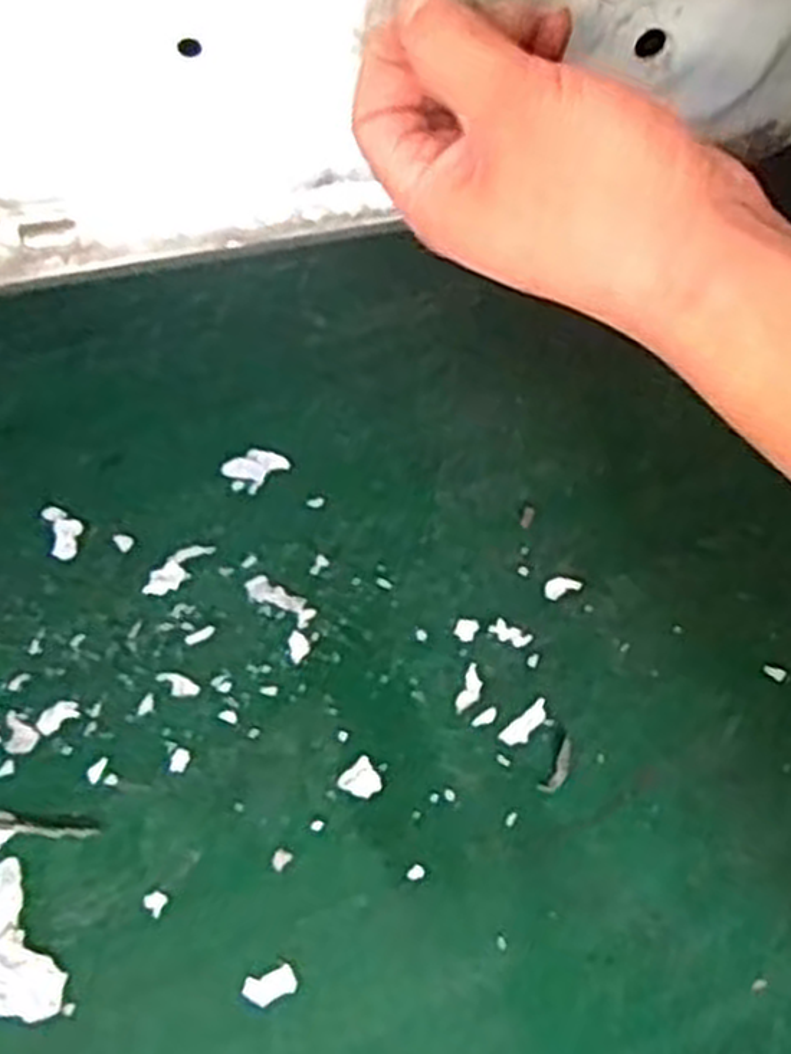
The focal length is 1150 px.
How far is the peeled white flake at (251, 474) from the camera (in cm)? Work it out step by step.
Edges: (232, 489), (284, 455)
Physical size ≈ 4.5 cm
Size in pixels = √((284 − 232)² + (489 − 455)²) = 62 px
Depth = focal length × physical size / size in pixels = 1150 × 4.5 / 62 = 83.5 cm
